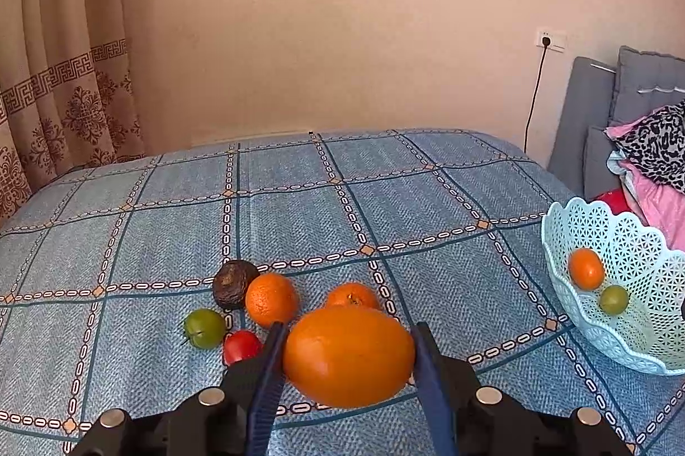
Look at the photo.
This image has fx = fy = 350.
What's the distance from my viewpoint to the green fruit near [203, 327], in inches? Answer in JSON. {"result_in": 8.6}
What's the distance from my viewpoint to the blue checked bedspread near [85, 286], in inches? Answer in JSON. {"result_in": 10.0}
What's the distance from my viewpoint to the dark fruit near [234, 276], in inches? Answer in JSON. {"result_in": 10.0}
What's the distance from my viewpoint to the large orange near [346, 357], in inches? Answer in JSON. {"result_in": 3.9}
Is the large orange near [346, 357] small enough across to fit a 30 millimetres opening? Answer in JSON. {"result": false}
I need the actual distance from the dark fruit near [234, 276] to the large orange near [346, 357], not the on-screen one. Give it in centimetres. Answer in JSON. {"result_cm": 17.8}
